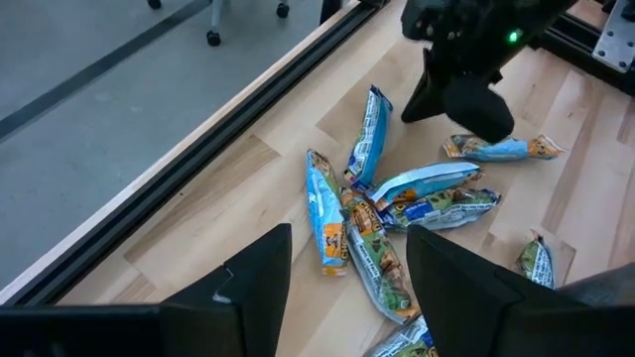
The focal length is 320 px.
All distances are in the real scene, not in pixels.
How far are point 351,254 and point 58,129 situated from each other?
146.1 centimetres

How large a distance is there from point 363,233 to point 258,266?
0.235 m

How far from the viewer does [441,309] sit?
0.081 metres

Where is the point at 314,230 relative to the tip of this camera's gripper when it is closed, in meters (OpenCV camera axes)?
(-0.016, 0.027, 0.193)

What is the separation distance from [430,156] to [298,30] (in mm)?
1455

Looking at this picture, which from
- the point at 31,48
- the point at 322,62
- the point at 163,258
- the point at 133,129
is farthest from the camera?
the point at 31,48

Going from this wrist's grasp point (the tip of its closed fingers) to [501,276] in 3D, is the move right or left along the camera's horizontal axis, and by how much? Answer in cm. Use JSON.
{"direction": "right", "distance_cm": 2.9}

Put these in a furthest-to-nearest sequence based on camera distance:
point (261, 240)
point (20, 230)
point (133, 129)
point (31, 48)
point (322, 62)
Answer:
point (31, 48) → point (133, 129) → point (20, 230) → point (322, 62) → point (261, 240)

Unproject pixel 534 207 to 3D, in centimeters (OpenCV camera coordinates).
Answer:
(23.8, 2.9, 35.4)

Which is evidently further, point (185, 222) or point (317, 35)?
point (317, 35)

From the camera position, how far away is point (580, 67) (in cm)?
45.9

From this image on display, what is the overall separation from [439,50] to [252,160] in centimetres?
21.3

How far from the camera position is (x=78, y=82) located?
1.360m

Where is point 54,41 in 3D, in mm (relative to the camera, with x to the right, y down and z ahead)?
(-1209, -638, 1445)

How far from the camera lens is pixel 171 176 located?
0.311m

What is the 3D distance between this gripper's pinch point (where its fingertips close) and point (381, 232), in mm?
201

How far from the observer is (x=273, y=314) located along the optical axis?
0.082 metres

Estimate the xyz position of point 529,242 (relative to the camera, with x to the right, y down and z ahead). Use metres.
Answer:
(0.219, 0.064, 0.335)

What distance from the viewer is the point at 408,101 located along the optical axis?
39.9 cm

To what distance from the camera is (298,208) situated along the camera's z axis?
32.3cm

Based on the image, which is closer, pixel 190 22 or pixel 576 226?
pixel 576 226

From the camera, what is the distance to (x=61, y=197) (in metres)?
1.143

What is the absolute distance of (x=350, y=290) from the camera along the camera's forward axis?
0.295 m

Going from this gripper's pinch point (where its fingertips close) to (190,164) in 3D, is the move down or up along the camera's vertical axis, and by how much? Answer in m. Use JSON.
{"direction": "up", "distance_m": 0.036}

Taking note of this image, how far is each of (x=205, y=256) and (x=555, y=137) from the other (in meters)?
0.432

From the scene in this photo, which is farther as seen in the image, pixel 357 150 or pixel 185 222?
pixel 357 150

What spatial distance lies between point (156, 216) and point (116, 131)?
120.1cm
